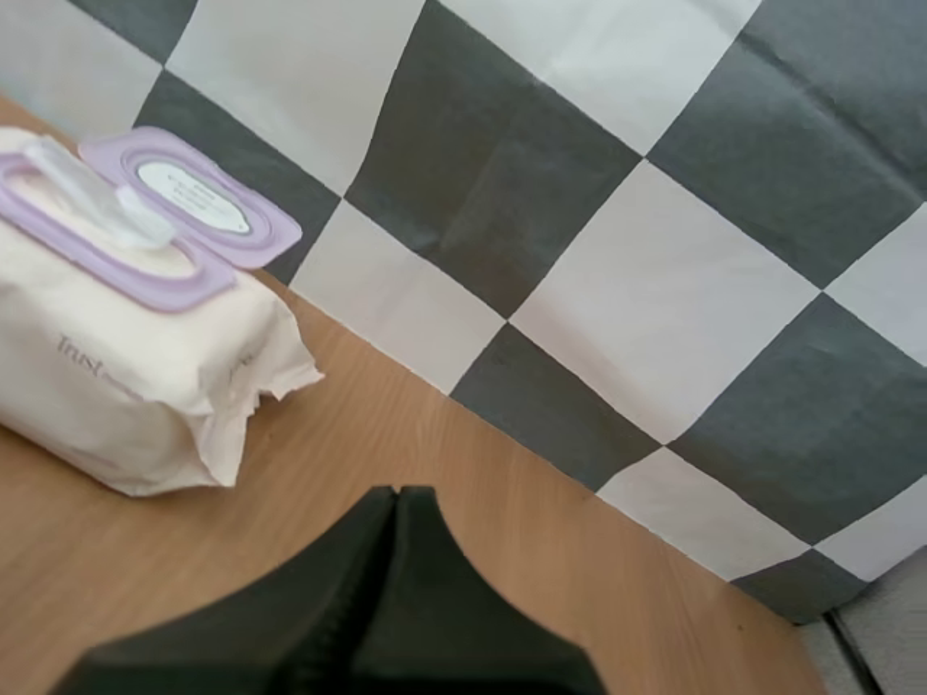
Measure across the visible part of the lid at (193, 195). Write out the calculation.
True size ≈ 10.5 cm
Endpoints: (112, 137), (277, 254)
Size in the image = √((277 − 112)² + (254 − 137)²) = 202 px
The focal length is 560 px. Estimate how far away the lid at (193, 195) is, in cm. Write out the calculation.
Depth = focal length × true size / size in the image = 560 × 10.5 / 202 = 29.1 cm
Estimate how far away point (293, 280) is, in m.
0.440
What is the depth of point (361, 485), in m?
0.326
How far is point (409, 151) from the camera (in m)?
0.383
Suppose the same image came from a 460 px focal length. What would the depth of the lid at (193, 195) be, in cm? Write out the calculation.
Depth = focal length × true size / size in the image = 460 × 10.5 / 202 = 23.9 cm
